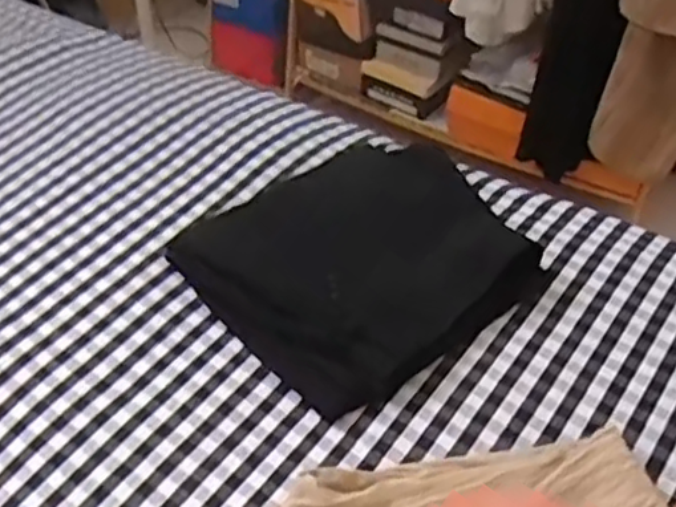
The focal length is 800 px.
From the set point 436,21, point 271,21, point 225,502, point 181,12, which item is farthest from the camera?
point 181,12

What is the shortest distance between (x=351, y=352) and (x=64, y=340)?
10.04 inches

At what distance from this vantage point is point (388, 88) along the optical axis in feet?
6.59

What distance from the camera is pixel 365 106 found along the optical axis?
6.800 feet

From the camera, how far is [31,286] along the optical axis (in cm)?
72.8

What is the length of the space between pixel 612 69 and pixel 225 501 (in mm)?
1358

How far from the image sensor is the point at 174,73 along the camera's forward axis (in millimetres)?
997

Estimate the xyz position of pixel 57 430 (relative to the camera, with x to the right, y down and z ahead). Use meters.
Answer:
(-0.220, 0.140, 0.624)

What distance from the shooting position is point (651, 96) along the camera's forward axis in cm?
167.4

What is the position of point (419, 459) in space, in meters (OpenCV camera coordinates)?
(0.061, 0.155, 0.606)

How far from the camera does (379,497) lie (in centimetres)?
56.7

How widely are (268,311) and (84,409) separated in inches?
6.63

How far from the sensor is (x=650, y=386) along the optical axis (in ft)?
2.15

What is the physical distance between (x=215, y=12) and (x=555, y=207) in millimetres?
1602

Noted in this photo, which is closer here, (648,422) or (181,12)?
(648,422)

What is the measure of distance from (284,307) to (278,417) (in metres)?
0.09

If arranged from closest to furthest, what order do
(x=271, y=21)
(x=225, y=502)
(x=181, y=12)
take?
(x=225, y=502), (x=271, y=21), (x=181, y=12)

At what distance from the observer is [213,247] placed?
705 millimetres

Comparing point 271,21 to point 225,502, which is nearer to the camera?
point 225,502

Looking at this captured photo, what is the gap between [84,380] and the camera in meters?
0.66

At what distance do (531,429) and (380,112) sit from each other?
153.4 centimetres

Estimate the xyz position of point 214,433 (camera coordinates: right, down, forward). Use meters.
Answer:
(-0.096, 0.140, 0.620)

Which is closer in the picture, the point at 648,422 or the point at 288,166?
the point at 648,422
